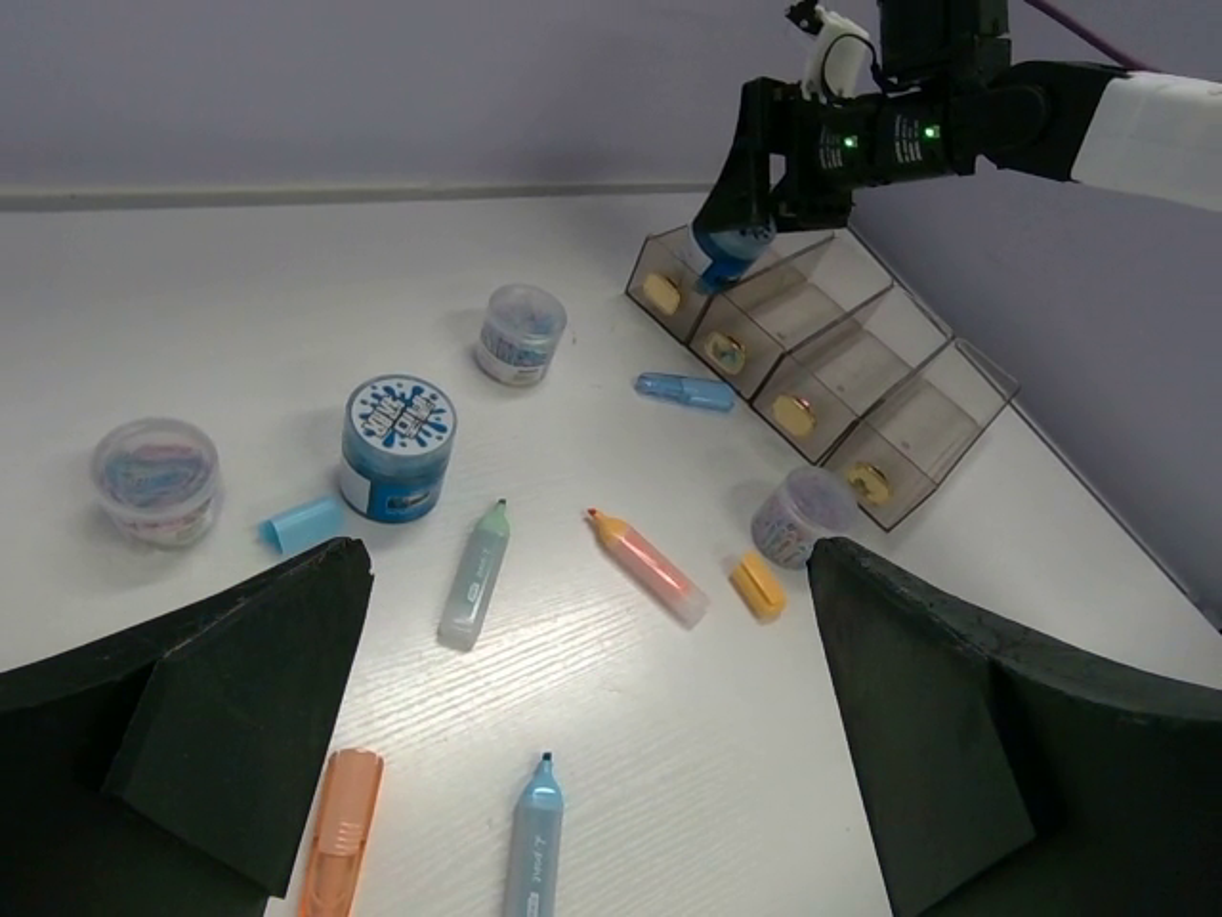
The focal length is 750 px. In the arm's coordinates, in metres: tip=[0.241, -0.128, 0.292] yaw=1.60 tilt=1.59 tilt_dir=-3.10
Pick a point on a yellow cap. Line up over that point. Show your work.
Yellow cap: at (753, 577)
Going straight down, the gripper lands at: (421, 863)
Error right in the image ≈ 0.193 m
Error up in the image ≈ 0.189 m
Image right, in the arm's axes = (cos(yaw), sin(yaw)) = (cos(1.60), sin(1.60)) = (-0.029, 1.000)
Image up, in the arm's axes = (-sin(yaw), cos(yaw)) = (-1.000, -0.029)
Move = error right × image right + error up × image up = 0.193 × (-0.029, 1.000) + 0.189 × (-1.000, -0.029) = (-0.195, 0.188) m
New position = tip + move = (0.241, -0.128) + (-0.195, 0.188) = (0.046, 0.060) m
Length of the move = √((-0.195)² + 0.188²) = 0.271 m
Lined up before the move (within 0.02 m)? 0.271 ≥ 0.02, so no
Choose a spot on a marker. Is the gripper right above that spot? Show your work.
Marker: at (468, 600)
Going straight down, the gripper lands at: (421, 863)
Error right in the image ≈ 0.004 m
Error up in the image ≈ 0.139 m
Image right, in the arm's axes = (cos(yaw), sin(yaw)) = (cos(1.60), sin(1.60)) = (-0.029, 1.000)
Image up, in the arm's axes = (-sin(yaw), cos(yaw)) = (-1.000, -0.029)
Move = error right × image right + error up × image up = 0.004 × (-0.029, 1.000) + 0.139 × (-1.000, -0.029) = (-0.139, 0.000) m
New position = tip + move = (0.241, -0.128) + (-0.139, 0.000) = (0.102, -0.128) m
Length of the move = √((-0.139)² + 0.000²) = 0.139 m
Lined up (within 0.02 m)? 0.139 ≥ 0.02, so no
